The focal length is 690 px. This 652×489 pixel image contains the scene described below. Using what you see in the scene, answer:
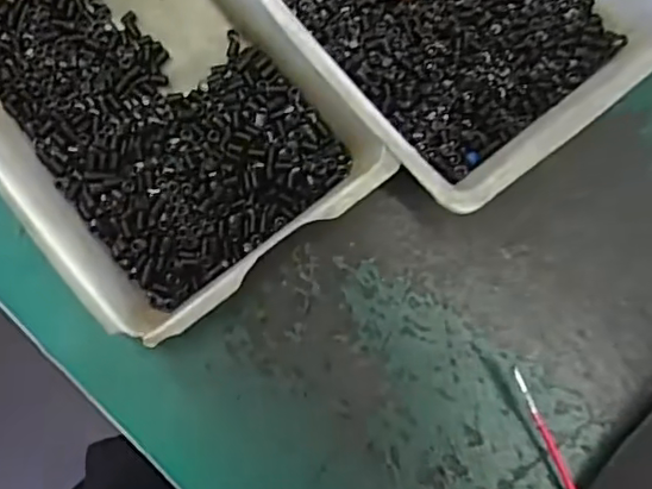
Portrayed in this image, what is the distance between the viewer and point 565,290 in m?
0.33

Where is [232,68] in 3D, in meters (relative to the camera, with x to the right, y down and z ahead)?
(-0.046, -0.086, 0.323)

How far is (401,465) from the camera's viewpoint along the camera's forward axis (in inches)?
12.66

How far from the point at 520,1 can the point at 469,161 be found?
0.08 metres

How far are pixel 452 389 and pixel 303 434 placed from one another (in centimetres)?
7.0

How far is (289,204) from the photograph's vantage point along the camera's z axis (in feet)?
1.04

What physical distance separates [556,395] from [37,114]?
0.27 metres

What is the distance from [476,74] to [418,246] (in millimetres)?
84

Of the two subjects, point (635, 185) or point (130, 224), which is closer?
point (130, 224)

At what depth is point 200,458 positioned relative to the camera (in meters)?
0.32

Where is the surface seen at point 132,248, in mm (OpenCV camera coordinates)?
(-87, 1, 304)

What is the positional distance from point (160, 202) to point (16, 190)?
0.205 feet

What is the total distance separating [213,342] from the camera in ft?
1.07

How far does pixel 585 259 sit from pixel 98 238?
224 mm

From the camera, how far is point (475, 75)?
0.32 meters

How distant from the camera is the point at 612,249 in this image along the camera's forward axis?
0.34 m

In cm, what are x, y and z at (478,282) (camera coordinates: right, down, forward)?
(6.9, 1.6, 33.0)

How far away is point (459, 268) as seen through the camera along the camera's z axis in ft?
1.09

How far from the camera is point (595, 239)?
33.5cm
